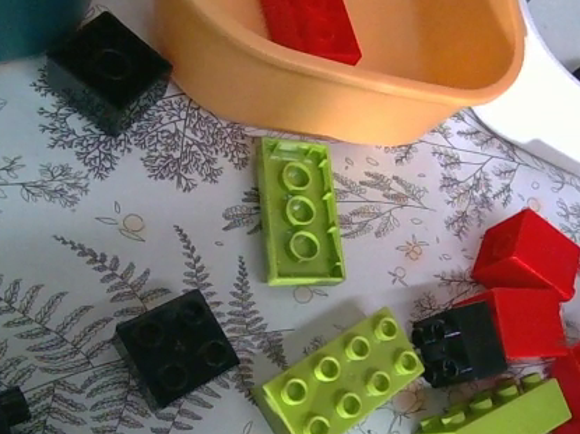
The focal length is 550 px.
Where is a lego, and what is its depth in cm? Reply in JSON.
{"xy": [176, 348], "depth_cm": 18.4}
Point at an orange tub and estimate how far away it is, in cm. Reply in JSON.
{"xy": [433, 13], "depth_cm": 29.2}
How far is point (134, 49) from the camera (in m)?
0.204
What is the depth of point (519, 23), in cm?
24.6
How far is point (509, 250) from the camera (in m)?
0.258
